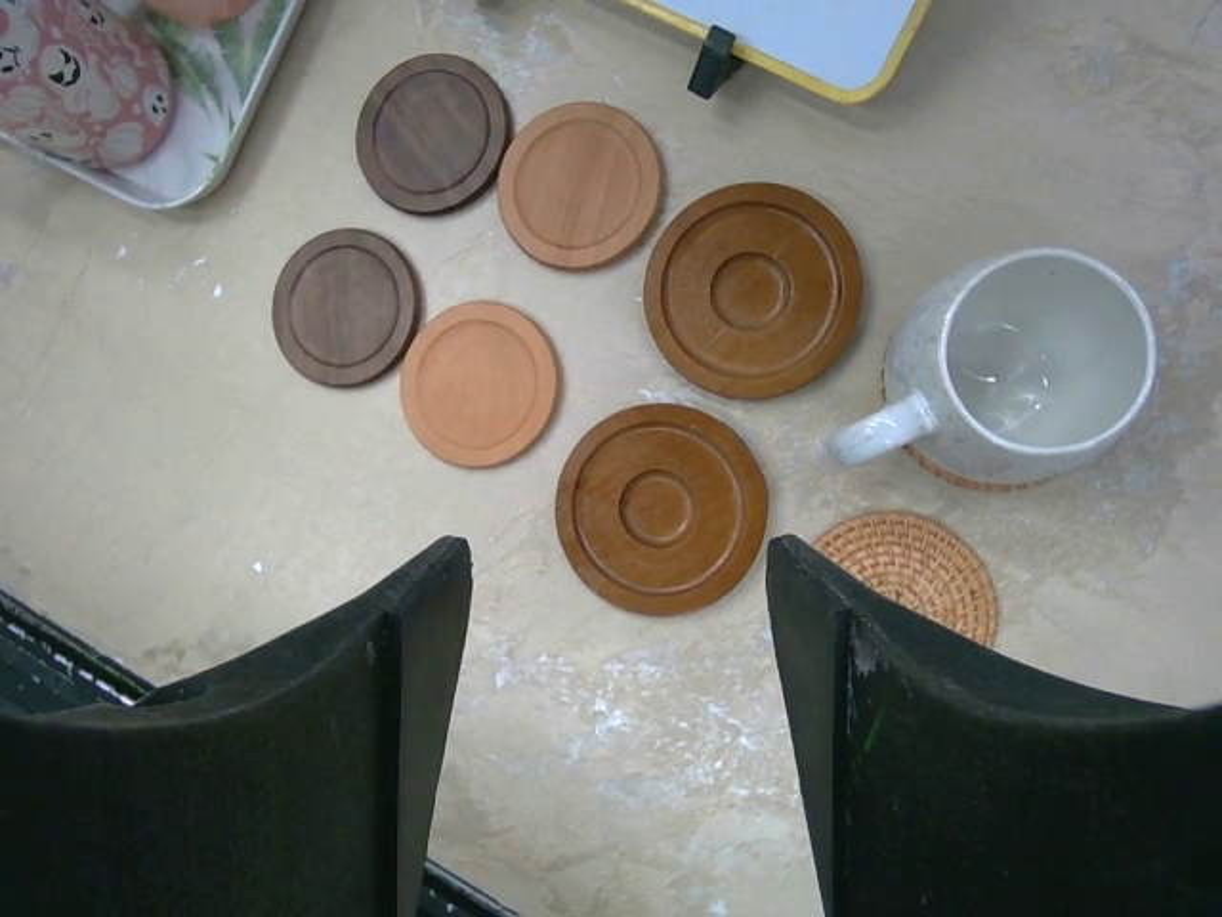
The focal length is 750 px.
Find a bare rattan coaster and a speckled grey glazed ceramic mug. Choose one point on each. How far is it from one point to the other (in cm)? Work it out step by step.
Bare rattan coaster: pixel (905, 554), depth: about 37.0 cm
Speckled grey glazed ceramic mug: pixel (1020, 367), depth: about 35.7 cm
Gap across the image: about 10.4 cm
Depth gap = 37.0 - 35.7 = 1.3 cm
Distance = sqrt(gap across the image^2 + depth gap^2) = sqrt(10.4^2 + 1.3^2) = 10.5 cm
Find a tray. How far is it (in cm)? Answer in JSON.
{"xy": [222, 65], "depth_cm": 43.6}
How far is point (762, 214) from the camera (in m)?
0.379
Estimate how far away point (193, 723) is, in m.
0.056
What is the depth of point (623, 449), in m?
0.391
